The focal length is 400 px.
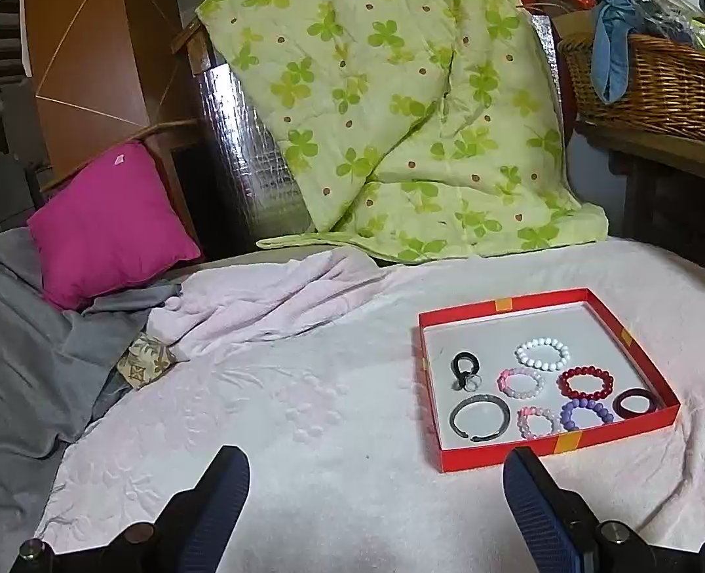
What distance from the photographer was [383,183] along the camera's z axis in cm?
101.9

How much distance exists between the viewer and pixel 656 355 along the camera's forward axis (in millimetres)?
412

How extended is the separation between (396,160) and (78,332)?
0.827m

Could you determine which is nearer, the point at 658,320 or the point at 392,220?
the point at 658,320

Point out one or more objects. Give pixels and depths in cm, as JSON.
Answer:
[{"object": "green floral quilt", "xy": [393, 80], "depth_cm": 92.5}, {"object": "red tray", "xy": [560, 447], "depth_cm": 32.1}, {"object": "magenta pillow", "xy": [107, 222], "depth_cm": 77.9}]

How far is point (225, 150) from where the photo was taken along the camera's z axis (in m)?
1.114

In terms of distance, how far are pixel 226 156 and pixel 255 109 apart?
179 millimetres

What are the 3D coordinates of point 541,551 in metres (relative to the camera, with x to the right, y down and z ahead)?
(0.045, 0.061, 0.072)

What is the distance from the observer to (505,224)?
2.919 feet

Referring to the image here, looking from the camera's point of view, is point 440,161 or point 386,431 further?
point 440,161

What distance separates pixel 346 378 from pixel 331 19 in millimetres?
947

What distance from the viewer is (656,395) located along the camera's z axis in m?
0.341

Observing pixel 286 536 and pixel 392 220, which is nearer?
pixel 286 536

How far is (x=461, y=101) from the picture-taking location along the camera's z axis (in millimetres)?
964

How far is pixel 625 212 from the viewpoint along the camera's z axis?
42.73 inches

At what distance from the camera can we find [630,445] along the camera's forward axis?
0.995 ft

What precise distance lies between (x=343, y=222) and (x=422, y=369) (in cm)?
66.7

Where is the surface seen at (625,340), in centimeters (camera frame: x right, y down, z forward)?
(34.5, 5.7, 42.2)
